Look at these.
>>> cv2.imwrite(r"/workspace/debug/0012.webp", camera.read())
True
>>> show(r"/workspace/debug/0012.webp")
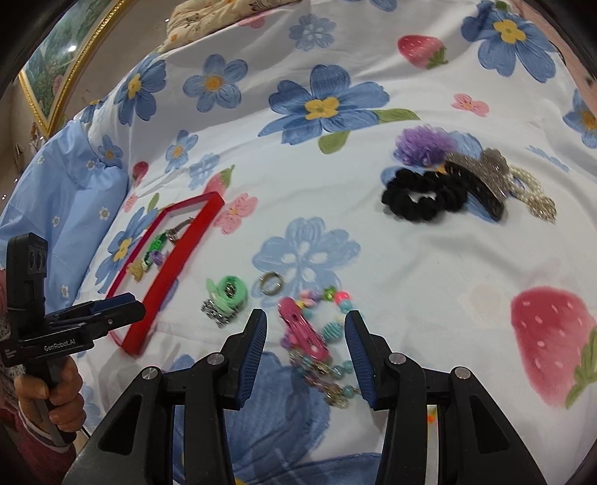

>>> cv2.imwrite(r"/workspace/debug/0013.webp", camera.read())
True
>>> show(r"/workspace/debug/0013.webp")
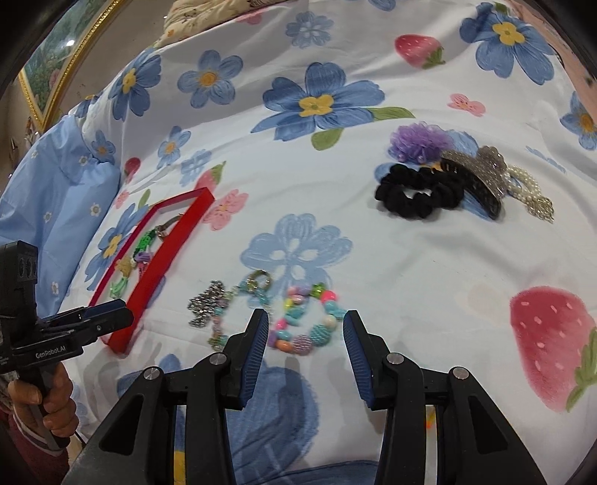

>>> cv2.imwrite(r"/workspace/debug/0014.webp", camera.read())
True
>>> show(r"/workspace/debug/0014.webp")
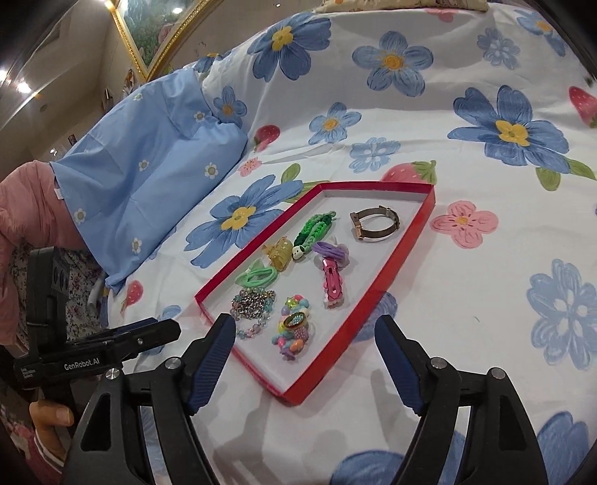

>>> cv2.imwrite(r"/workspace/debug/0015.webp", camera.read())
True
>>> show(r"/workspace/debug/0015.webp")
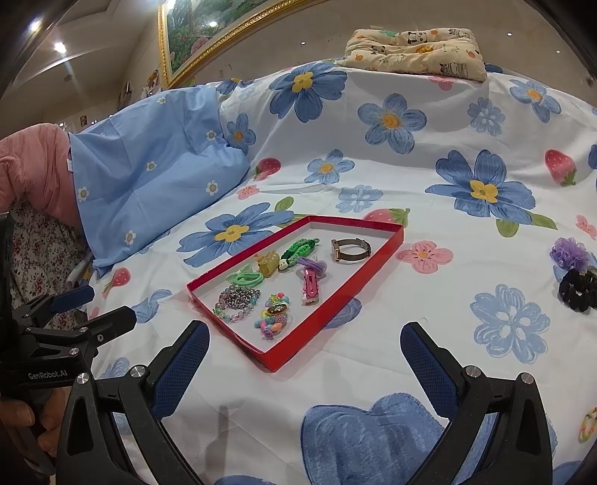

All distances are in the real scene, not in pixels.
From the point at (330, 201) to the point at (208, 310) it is 39.7 cm.
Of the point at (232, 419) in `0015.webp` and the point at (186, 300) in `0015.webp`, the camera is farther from the point at (186, 300) in `0015.webp`.
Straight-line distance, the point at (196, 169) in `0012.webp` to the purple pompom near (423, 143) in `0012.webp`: 50.6 cm.
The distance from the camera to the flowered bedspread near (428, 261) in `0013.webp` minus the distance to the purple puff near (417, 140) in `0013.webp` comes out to -6.3 cm.
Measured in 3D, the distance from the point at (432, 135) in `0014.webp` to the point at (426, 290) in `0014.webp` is 33.6 cm.
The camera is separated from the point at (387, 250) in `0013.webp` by 18.0 cm.
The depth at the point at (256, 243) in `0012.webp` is 26.1 cm.
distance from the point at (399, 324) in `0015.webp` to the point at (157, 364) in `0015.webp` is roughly 20.5 cm
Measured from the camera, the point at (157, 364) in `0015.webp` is 6.9 cm away.
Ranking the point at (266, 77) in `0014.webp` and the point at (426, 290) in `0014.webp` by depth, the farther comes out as the point at (266, 77) in `0014.webp`.
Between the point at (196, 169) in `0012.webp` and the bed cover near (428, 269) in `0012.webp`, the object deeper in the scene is the point at (196, 169) in `0012.webp`.
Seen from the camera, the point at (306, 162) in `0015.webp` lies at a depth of 66.4 cm.
